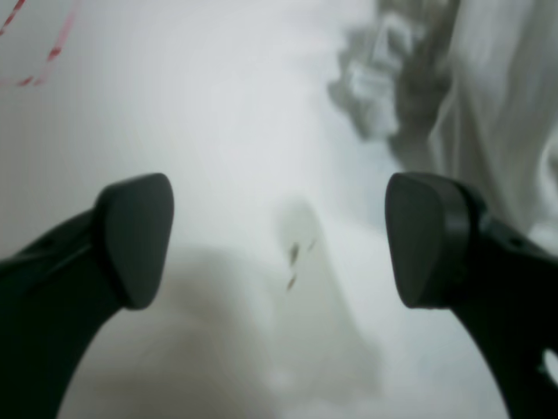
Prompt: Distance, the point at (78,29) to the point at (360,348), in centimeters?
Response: Looks like 39.5 cm.

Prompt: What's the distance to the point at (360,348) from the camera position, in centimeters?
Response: It's roughly 15.9 cm from the lens.

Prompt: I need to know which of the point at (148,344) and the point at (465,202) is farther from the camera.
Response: The point at (148,344) is further away.

